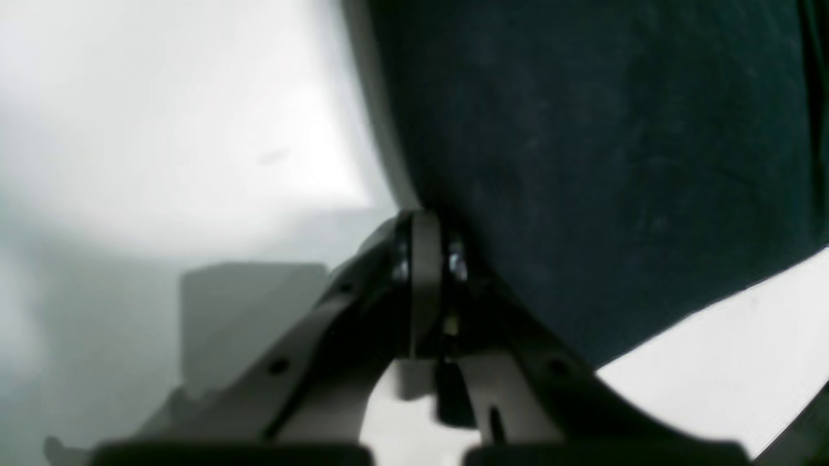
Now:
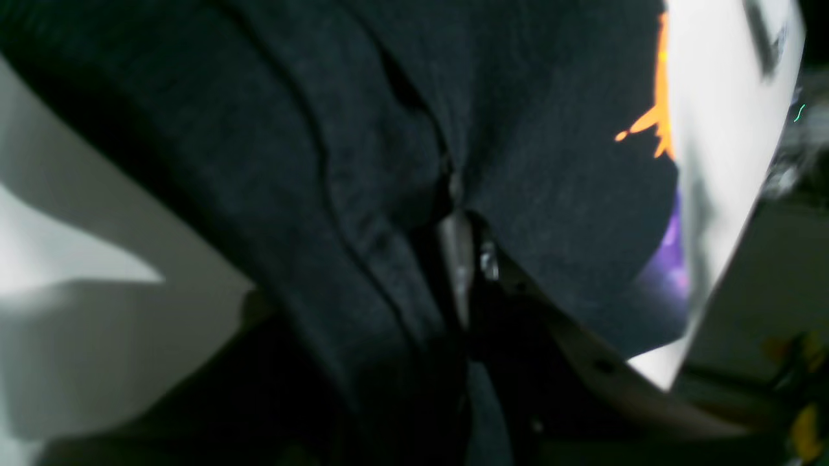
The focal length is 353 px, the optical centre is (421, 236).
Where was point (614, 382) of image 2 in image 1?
on the gripper
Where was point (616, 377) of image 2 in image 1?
on the gripper
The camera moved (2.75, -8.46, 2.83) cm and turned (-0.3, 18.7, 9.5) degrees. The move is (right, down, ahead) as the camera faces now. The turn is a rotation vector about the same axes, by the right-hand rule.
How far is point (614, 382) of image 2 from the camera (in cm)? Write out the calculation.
Same point in image 1: it moves with the camera, so can't triangulate
Depth ≈ 5.6 cm
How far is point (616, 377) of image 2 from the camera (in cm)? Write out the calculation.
Same point in image 1: it moves with the camera, so can't triangulate
Depth ≈ 5.7 cm
